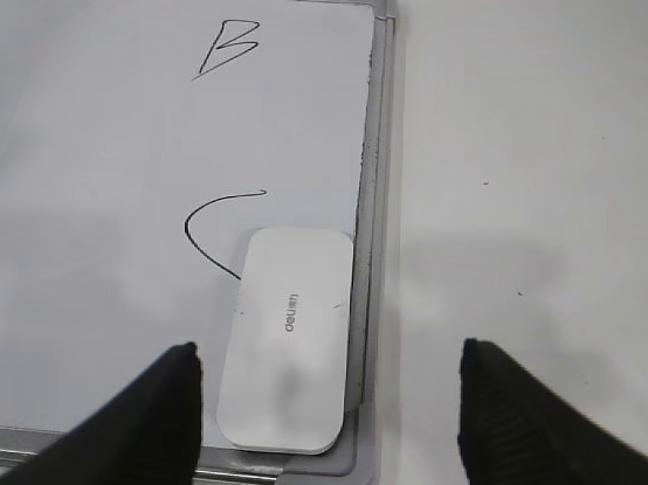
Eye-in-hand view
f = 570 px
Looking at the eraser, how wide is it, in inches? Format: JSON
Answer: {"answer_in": 2.4}
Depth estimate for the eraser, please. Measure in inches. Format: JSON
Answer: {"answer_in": 11.6}
